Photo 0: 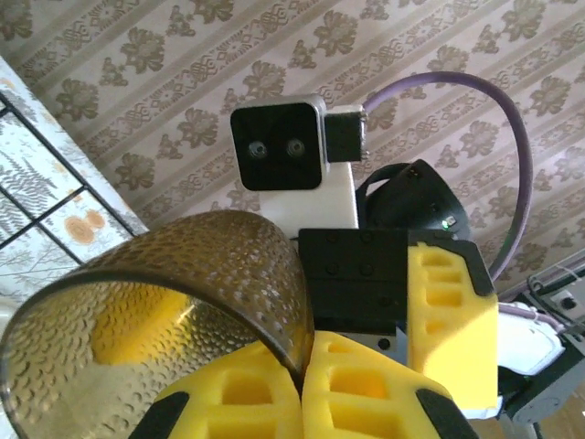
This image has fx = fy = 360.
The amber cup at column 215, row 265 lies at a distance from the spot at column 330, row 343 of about 3.3 centimeters.
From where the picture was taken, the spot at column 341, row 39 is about 56.6 centimeters away.
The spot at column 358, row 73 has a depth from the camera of 58.4 centimeters.
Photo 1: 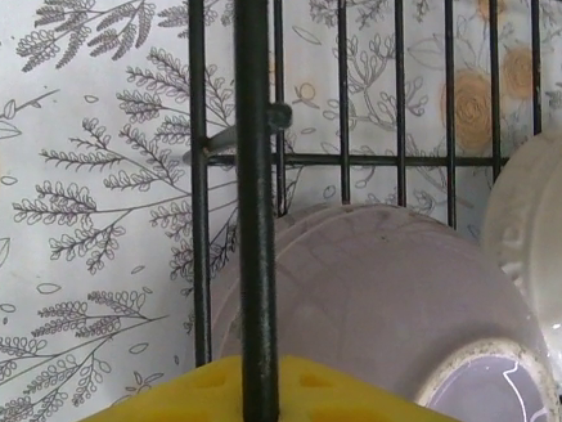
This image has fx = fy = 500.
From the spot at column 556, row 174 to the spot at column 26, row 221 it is 18.8 centimeters.
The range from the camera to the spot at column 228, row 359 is 8.8 centimeters.
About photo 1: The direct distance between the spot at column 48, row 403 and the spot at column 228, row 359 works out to 10.4 centimeters.
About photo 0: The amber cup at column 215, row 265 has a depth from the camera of 7.4 centimeters.
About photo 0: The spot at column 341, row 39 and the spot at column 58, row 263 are 50.5 centimeters apart.
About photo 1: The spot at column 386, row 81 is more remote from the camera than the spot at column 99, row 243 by 5.3 centimeters.
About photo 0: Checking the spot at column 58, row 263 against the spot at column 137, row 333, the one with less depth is the spot at column 137, row 333.
